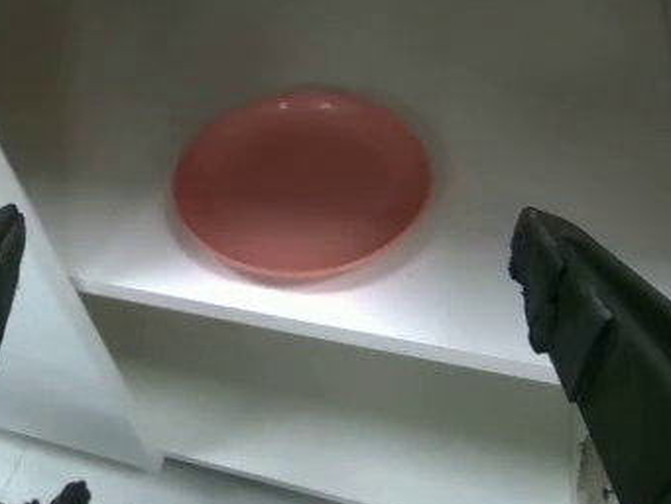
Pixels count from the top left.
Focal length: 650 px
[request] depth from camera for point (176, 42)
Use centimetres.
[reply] approx. 51.3 cm
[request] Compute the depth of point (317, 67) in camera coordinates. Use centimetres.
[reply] approx. 49.2 cm
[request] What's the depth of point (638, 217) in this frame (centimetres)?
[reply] approx. 40.1 cm
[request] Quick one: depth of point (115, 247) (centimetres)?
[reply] approx. 39.8 cm
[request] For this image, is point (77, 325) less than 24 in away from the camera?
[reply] yes
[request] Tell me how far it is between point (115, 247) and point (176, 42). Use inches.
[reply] approx. 8.1 in
